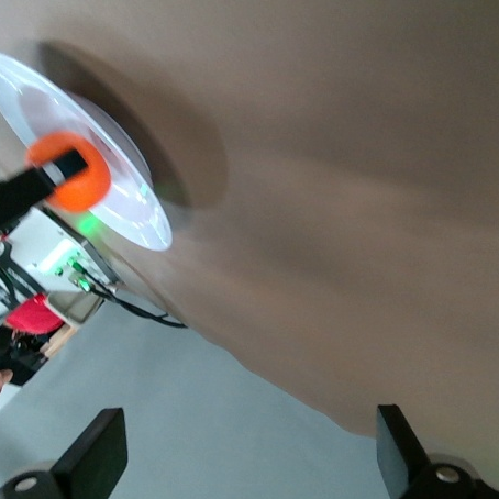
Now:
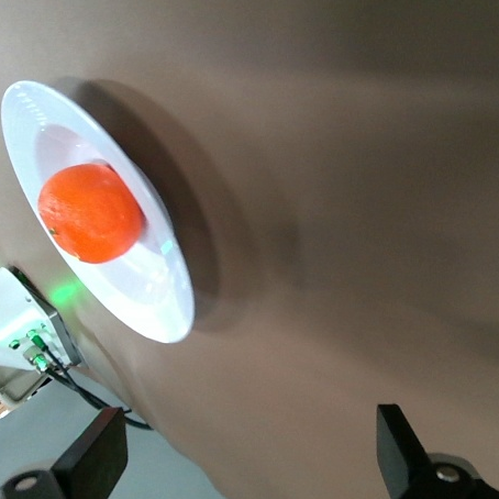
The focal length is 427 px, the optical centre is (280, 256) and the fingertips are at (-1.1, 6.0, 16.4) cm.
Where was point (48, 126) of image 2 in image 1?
[23, 88]
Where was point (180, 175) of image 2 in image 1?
[134, 112]
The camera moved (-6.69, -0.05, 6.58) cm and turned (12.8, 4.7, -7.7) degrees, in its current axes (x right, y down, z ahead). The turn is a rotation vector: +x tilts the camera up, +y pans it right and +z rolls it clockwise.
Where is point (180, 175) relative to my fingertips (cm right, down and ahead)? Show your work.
Match in image 1: (134, 112)
Lens distortion: small
Without the rotation = (134, 112) rotated by (-12.8, -4.7, 7.7) degrees = (117, 190)
Shift in x = 117 - 180 = -63 px
Pixels from centre = 117 - 280 = -163 px
Depth = (focal length * move right - pixels from centre * move ahead) / shift = (427 * (-6.69) - (-163) * 6.58) / (-63) = (-2856.63 - (-1072.54)) / (-63) = -1784.09 / (-63) = 28.3 cm
Right of the camera = (x - centre x) * depth / focal length = (180 - 280) * 28.3 / 427 = -6.6 cm
Down from the camera = (y - centre y) * depth / focal length = (175 - 256) * 28.3 / 427 = -5.4 cm
From the fingertips = (right, down, depth) - fingertips = (-6.6, -5.4, 28.3) - (-1.1, 6.0, 16.4) = (-5.5, -11.4, 11.9) cm
Between the fingers? no
